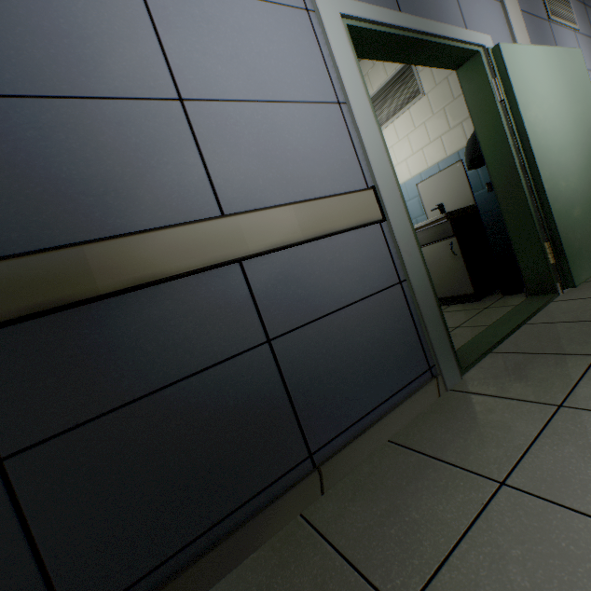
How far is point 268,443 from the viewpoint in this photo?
1.12 m

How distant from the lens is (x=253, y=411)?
3.62 feet

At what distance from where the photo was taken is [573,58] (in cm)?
286

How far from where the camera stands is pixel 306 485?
1143mm

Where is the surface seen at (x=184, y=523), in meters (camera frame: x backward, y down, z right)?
(-0.95, 0.73, -0.35)

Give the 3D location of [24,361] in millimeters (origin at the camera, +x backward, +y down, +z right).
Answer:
(-815, 180, -743)

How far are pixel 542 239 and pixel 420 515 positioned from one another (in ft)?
8.26

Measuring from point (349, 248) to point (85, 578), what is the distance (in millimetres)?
1447

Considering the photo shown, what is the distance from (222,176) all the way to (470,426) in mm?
1453

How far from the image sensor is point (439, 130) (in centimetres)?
342

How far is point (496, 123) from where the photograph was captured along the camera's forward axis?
2.43 meters

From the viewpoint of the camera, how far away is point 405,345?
1.54m

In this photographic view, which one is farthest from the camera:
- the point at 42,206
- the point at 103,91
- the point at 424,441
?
the point at 424,441

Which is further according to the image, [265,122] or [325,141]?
[325,141]

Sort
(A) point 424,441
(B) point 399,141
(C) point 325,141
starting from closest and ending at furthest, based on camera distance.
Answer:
(A) point 424,441 → (C) point 325,141 → (B) point 399,141

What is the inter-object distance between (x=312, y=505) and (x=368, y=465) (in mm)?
279

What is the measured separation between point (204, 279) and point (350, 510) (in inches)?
38.3

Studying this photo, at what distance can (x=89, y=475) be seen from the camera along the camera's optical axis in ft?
2.78

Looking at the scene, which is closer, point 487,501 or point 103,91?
point 487,501

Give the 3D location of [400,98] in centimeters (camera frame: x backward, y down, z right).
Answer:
(-366, -241, 128)

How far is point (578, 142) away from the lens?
271 cm

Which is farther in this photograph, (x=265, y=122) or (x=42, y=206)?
(x=265, y=122)

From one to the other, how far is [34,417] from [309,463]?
92 centimetres
